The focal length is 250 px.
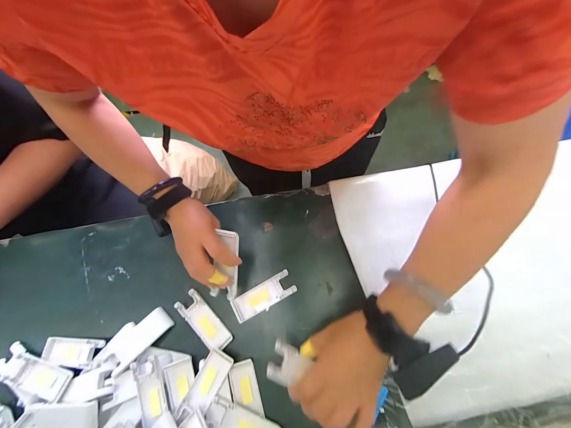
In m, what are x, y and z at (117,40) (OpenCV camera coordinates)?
(-0.131, -0.135, 0.198)

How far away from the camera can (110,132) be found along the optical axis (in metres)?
0.346

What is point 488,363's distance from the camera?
1.176ft

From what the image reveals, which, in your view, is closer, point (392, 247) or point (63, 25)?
point (63, 25)

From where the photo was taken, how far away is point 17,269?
460 mm

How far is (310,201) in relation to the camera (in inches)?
18.72

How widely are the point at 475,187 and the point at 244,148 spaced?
0.239 metres

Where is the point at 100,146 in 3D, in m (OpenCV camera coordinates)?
(-0.249, -0.092, 0.344)

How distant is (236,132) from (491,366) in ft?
1.531

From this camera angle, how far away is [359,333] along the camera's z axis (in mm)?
287

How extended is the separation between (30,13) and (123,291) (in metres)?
0.396

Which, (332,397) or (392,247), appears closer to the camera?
(332,397)

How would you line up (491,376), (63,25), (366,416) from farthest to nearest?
(491,376) > (366,416) > (63,25)

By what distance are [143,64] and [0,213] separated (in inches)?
21.14

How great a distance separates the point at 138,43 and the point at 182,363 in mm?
411

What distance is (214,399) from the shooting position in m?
0.361

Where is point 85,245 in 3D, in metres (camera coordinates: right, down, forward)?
(-0.364, 0.058, 0.462)

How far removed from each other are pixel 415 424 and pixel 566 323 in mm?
285

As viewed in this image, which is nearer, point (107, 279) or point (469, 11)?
point (469, 11)

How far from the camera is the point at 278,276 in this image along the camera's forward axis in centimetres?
42.7

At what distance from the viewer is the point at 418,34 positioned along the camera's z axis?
17.2cm

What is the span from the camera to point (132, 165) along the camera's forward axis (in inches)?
14.22

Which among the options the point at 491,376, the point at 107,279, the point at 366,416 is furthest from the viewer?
the point at 107,279
